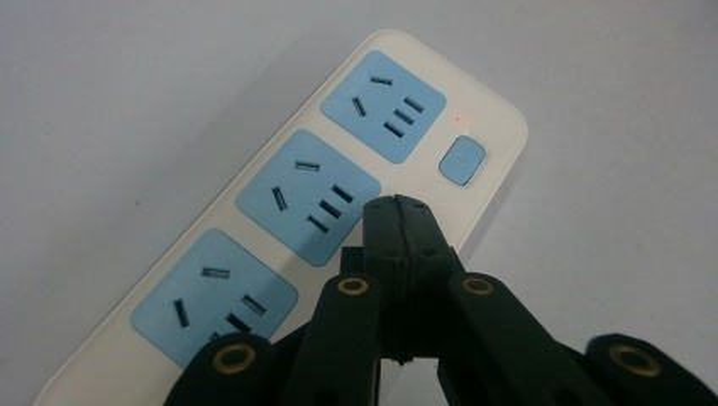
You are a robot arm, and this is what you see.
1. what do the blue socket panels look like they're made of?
Probably plastic
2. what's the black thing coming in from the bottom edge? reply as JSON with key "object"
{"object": "robot gripper"}
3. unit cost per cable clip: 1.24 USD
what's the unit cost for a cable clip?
1.24 USD
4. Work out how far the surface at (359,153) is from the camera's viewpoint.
122 millimeters from the camera.
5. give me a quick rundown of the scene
A white power strip with three blue socket panels and a blue button lies diagonally on a plain grey surface. A black gripper with brass-coloured rings at its joints reaches in from the bottom, its jaws together over the strip. A small red light shows near the button.
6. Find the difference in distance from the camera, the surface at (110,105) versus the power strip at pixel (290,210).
Estimated 34 millimeters.
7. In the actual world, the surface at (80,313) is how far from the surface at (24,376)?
Straight line: 23 millimeters.
